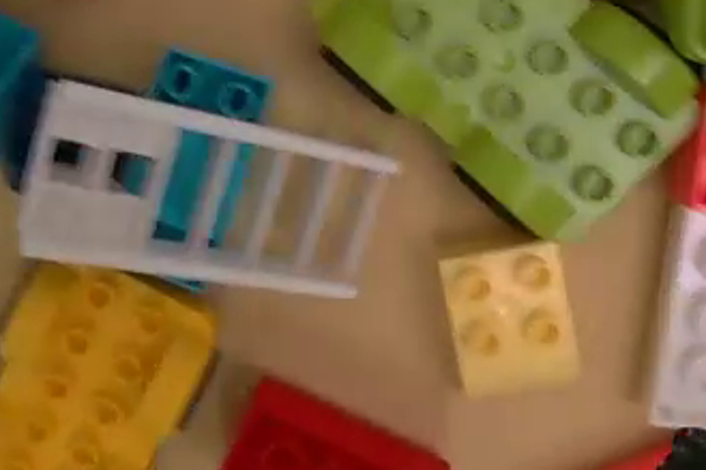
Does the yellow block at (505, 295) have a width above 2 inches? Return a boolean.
False
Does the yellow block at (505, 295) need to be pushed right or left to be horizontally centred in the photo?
left
